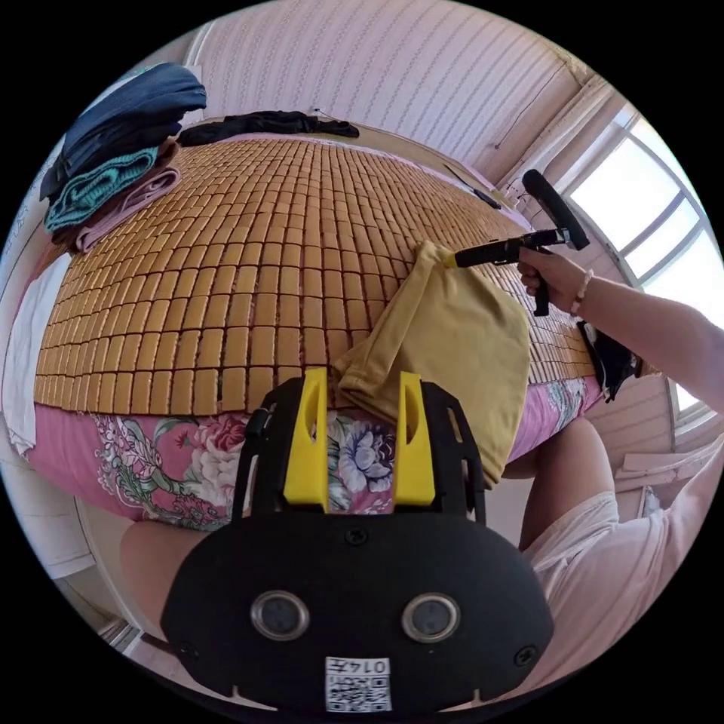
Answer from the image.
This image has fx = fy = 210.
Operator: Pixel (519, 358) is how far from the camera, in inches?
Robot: Roughly 11.8in from the viewpoint.
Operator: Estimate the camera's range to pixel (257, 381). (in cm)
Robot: I'd say 17.7cm.
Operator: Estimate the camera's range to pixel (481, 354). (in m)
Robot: I'd say 0.277m.
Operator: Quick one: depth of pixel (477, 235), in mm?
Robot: Around 483mm.
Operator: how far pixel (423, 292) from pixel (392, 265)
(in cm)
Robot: I get 6.6cm.
